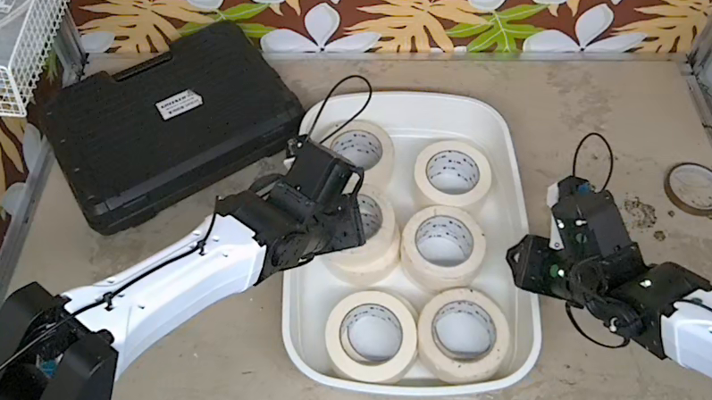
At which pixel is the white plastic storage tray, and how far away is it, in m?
(436, 295), 0.866 m
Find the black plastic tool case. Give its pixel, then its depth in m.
(154, 130), 1.051 m
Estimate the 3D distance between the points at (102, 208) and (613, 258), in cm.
69.1
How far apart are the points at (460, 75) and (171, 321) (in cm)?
82.4
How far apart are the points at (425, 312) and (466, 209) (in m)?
0.172
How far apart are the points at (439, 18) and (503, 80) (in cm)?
16.6
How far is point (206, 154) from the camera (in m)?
1.013
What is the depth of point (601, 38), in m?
1.251
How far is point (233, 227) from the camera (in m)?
0.602
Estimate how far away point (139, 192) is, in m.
0.969
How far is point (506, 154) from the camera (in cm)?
98.9
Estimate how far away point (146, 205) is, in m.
0.974
